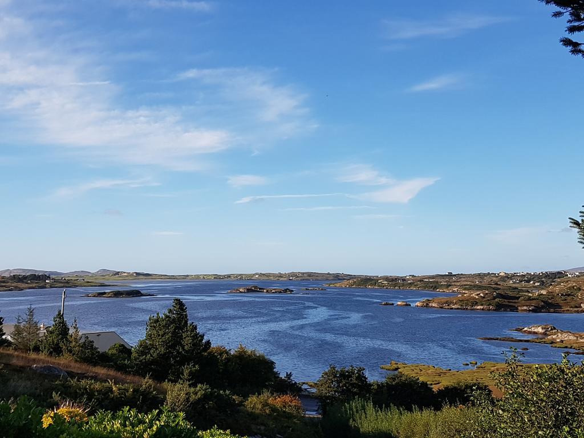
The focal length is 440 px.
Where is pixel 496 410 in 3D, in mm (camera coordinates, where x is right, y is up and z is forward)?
(5470, -5119, 11703)

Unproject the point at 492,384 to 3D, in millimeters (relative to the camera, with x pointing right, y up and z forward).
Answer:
(24103, -19920, 52594)

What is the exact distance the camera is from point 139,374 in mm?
34219

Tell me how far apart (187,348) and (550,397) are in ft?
99.3

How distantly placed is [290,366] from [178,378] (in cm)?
3517

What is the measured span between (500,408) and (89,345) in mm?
33418

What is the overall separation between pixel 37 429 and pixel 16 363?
2101cm

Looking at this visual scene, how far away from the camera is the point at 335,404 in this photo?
111ft

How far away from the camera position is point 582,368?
36.0 ft

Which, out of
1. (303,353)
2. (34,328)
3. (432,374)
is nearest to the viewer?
(34,328)

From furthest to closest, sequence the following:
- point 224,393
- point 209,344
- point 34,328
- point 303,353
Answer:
point 303,353 → point 34,328 → point 209,344 → point 224,393

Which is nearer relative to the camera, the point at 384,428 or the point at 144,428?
the point at 144,428

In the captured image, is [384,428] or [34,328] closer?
[384,428]

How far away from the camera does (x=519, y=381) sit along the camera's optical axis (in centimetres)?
1141

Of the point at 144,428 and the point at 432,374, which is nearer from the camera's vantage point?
the point at 144,428

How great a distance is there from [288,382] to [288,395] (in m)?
13.9

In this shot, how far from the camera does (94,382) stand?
20688 millimetres

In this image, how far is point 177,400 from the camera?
1967 centimetres

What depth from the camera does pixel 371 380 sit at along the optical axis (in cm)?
5884

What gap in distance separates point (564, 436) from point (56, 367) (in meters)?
23.6

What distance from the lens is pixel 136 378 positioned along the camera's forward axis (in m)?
29.3

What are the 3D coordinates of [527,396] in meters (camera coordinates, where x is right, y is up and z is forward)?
(5.74, -4.31, 10.66)

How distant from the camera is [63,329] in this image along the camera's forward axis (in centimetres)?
3975
